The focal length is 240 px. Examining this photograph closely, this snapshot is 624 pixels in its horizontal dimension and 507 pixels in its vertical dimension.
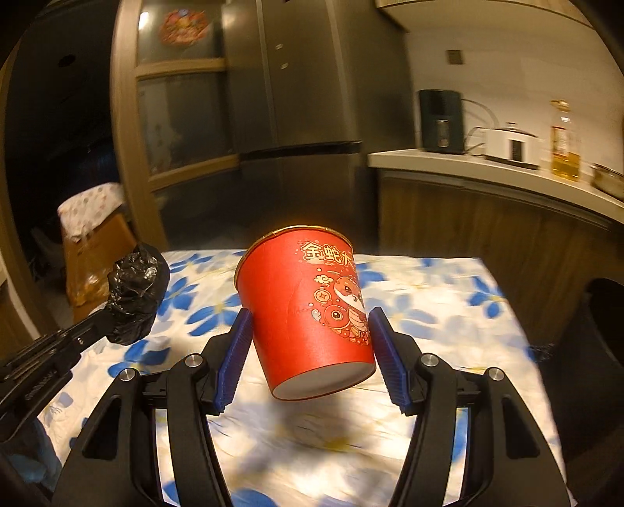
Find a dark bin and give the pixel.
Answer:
(597, 332)

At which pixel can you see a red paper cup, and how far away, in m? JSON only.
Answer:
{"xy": [308, 312], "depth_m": 0.107}

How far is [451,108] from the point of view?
2.555 ft

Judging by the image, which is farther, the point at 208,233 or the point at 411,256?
the point at 208,233

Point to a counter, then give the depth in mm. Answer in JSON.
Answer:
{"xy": [488, 167], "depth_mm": 540}

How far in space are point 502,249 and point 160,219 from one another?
1.43m

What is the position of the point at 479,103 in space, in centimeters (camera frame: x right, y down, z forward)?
(84.3, -75.5, 79.8)

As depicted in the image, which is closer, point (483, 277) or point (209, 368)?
point (209, 368)

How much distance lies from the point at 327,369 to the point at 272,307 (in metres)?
0.04

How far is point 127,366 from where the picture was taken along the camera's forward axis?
225 millimetres

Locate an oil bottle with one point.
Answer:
(564, 140)

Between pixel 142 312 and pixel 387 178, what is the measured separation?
2.794 ft

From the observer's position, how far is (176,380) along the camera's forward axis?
2.47 inches

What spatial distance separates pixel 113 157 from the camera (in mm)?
849

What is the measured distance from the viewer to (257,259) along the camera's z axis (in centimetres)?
13.4

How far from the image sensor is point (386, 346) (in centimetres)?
8.9

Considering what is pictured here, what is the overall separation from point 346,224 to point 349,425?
2.497ft

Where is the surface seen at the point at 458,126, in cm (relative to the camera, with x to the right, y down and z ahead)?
(65.1, -56.7, 80.1)

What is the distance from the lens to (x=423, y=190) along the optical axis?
2.443 ft

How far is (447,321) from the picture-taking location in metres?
0.28

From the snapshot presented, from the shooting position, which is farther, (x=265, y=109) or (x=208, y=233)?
(x=208, y=233)
